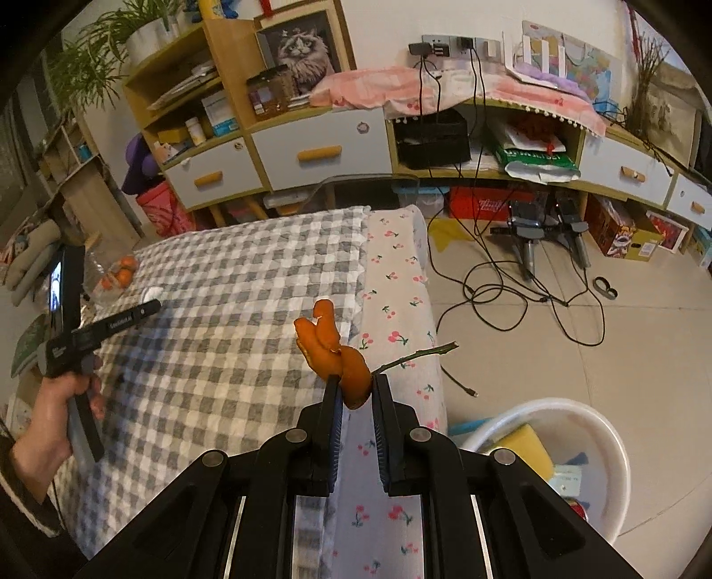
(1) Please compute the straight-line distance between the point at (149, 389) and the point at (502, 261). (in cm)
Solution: 75.9
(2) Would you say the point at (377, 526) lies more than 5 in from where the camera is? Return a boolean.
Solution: True
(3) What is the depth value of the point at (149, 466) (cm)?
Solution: 19.2
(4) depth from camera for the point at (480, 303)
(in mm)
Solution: 613
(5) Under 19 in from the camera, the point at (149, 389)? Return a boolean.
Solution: True
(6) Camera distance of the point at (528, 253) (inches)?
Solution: 23.7
